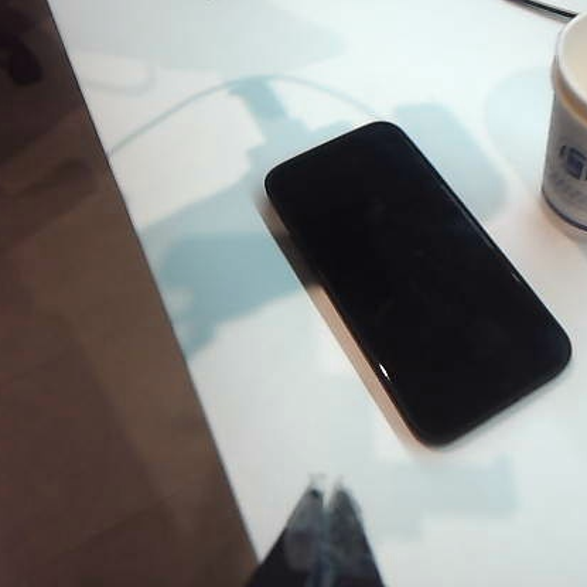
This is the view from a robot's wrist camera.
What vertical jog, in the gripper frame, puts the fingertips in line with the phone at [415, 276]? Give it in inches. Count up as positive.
-3.5
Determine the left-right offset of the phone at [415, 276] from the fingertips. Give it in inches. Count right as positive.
0.8
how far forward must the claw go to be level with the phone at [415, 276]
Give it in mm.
187
